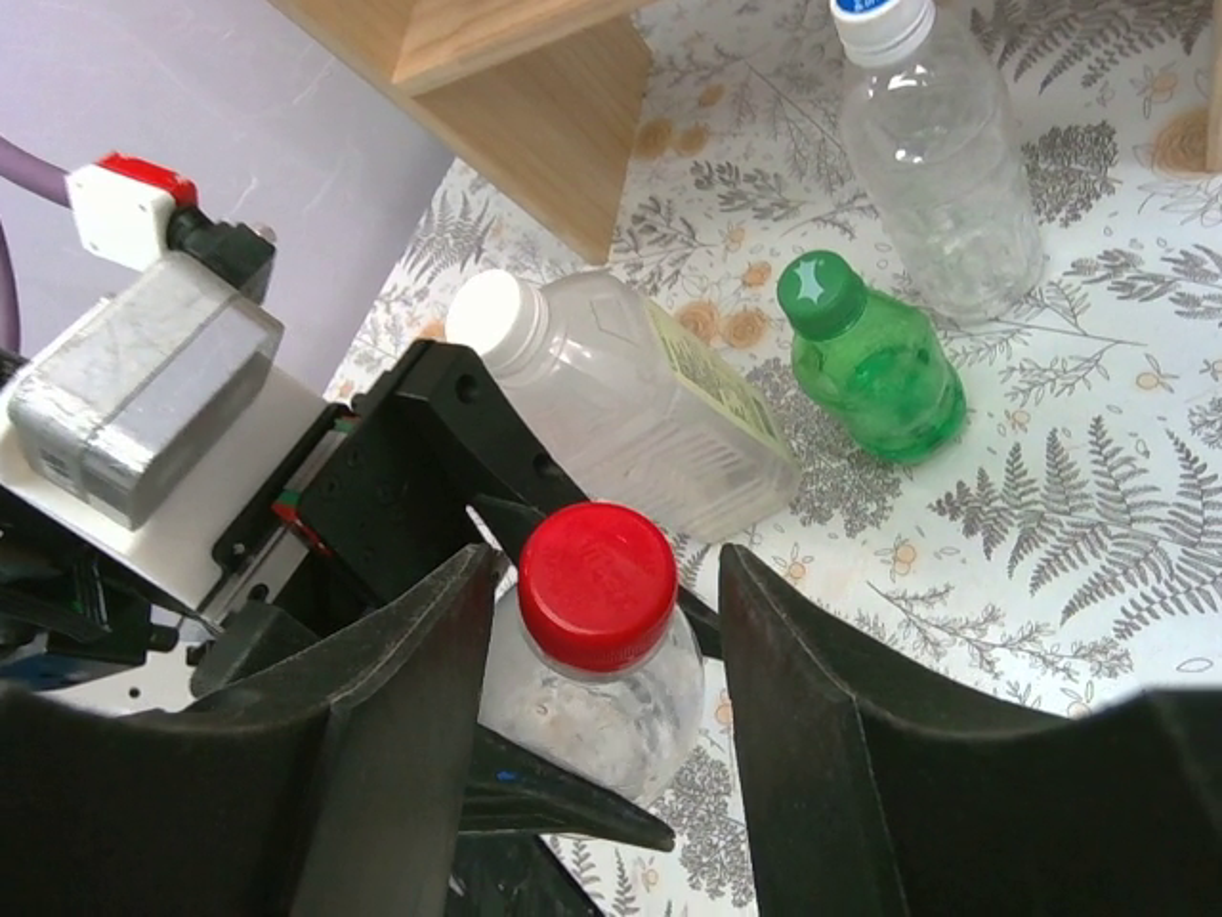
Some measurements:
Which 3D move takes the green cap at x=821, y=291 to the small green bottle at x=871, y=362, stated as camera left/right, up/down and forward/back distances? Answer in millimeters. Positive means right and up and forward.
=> (+29, -23, +29)
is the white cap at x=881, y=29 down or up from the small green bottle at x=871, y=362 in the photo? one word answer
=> up
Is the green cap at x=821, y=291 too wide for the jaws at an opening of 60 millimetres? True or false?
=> False
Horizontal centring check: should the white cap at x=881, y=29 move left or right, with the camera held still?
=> left
